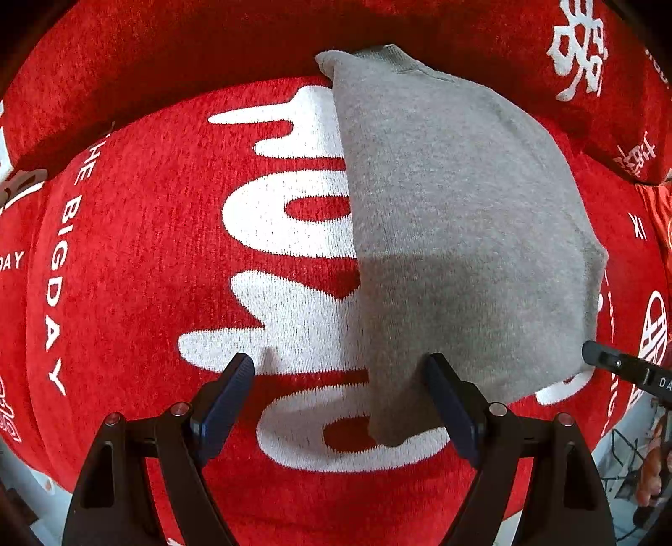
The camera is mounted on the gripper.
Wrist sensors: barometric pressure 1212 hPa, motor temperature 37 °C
Tell me the distance from the camera to the red white-lettered plush cover at (x=126, y=252). [inches] Return JSON. -> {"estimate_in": 5.5}
Next, the distance between the point at (x=473, y=115) and the red white-lettered plush cover at (x=126, y=252). [inches] Return JSON. -> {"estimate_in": 11.0}
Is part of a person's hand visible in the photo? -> Yes, at the right edge.
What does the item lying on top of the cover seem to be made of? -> It seems to be made of a soft knit fabric, like sweatshirt material.
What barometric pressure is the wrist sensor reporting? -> The barometric pressure reading is 1212 hPa.
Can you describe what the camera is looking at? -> A folded grey garment lies on a red plush cover with large white letters and characters. Two dark gripper fingers reach in from the bottom, and another dark gripper tip and part of a hand show at the right edge.
